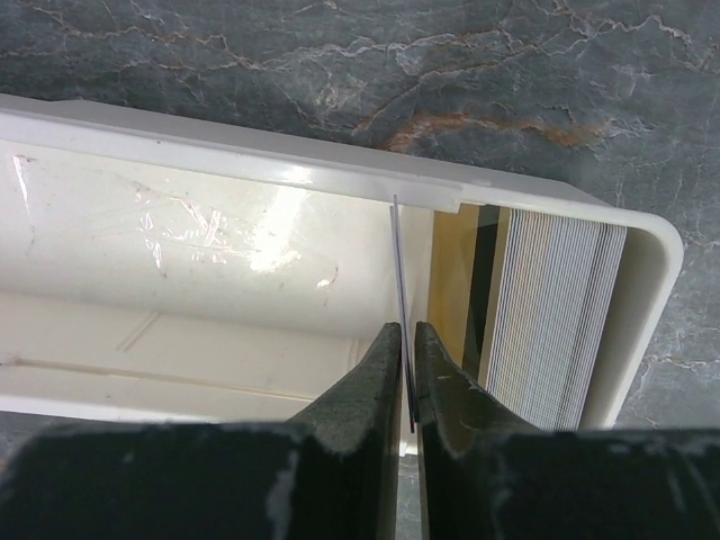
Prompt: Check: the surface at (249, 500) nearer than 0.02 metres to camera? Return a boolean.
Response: False

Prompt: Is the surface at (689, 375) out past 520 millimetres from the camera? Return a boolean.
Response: False

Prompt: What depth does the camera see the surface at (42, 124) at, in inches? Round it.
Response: 5 inches.

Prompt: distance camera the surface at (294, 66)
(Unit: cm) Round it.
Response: 18 centimetres.

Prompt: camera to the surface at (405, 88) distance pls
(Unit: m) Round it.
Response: 0.18 metres.

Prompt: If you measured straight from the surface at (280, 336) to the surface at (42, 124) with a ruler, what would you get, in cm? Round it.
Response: 11 centimetres.

